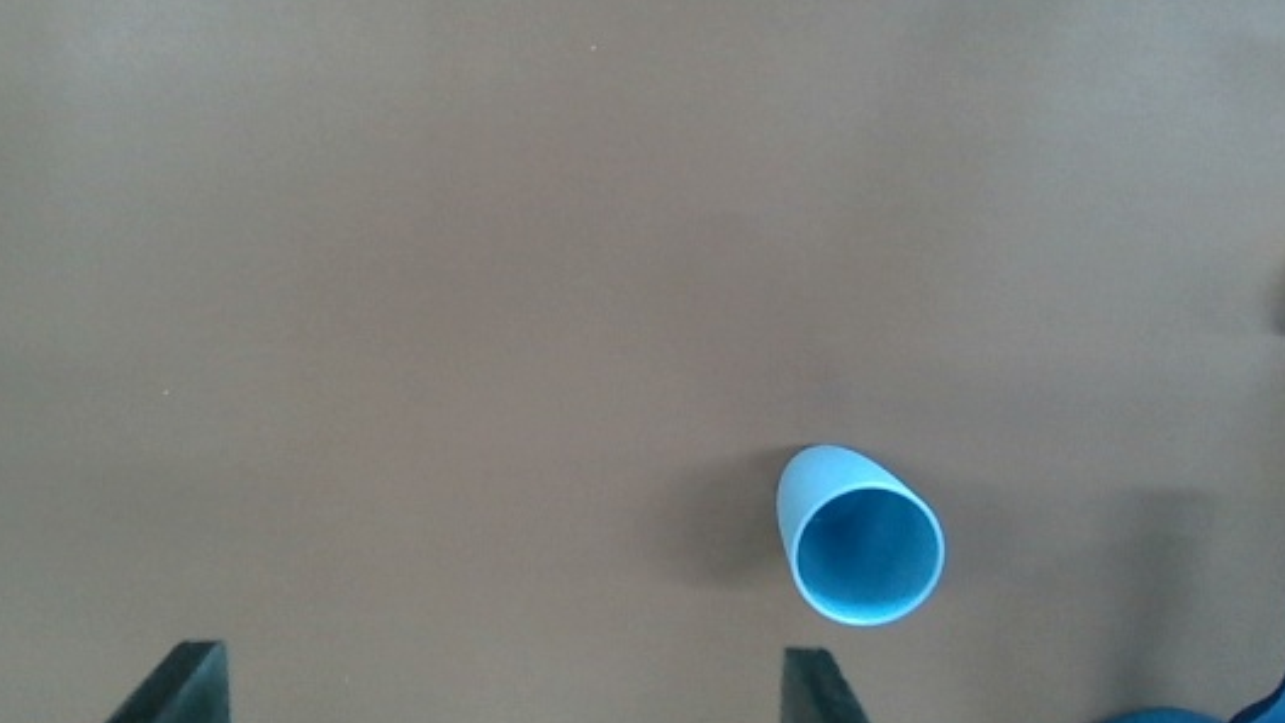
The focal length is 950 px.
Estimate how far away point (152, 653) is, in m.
0.62
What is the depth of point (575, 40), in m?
0.54
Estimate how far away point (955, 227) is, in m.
0.56
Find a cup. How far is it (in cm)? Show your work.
Position in the image: (865, 541)
Edge pixels: (784, 470), (918, 604)
Size in pixels = sqrt((918 - 784)^2 + (604 - 470)^2) = 190 px
Actual size ≈ 10.8 cm
Distance from the camera = focal length * actual size / size in pixels = 950 * 10.8 / 190 = 54.0 cm
